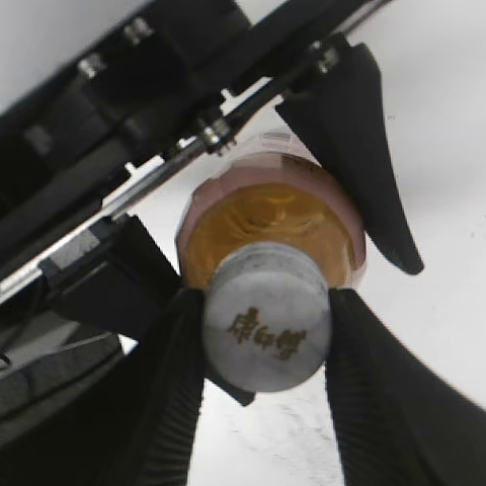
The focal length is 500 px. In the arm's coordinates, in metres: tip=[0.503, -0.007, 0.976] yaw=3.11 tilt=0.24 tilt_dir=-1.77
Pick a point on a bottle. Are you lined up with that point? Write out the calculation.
Bottle: pixel (271, 233)
Going straight down, the gripper lands at: (268, 328)
Error right in the image ≈ 0.002 m
Error up in the image ≈ 0.019 m
Image right, in the arm's axes = (cos(yaw), sin(yaw)) = (cos(3.11), sin(3.11)) = (-1.000, 0.032)
Image up, in the arm's axes = (-sin(yaw), cos(yaw)) = (-0.032, -1.000)
Move = error right * image right + error up * image up = 0.002 * (-1.000, 0.032) + 0.019 * (-0.032, -1.000) = (-0.003, -0.019) m
New position = tip + move = (0.503, -0.007) + (-0.003, -0.019) = (0.500, -0.026) m
Length of the move = sqrt((-0.003)^2 + (-0.019)^2) = 0.019 m
Lined up (within 0.02 m)? 0.019 < 0.02, so yes
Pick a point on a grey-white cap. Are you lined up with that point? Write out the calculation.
Grey-white cap: pixel (266, 319)
Going straight down, the gripper lands at: (268, 328)
Error right in the image ≈ -0.001 m
Error up in the image ≈ 0.007 m
Image right, in the arm's axes = (cos(yaw), sin(yaw)) = (cos(3.11), sin(3.11)) = (-1.000, 0.032)
Image up, in the arm's axes = (-sin(yaw), cos(yaw)) = (-0.032, -1.000)
Move = error right * image right + error up * image up = -0.001 * (-1.000, 0.032) + 0.007 * (-0.032, -1.000) = (0.001, -0.007) m
New position = tip + move = (0.503, -0.007) + (0.001, -0.007) = (0.504, -0.014) m
Length of the move = sqrt(0.001^2 + (-0.007)^2) = 0.007 m
Lined up (within 0.02 m)? 0.007 < 0.02, so yes
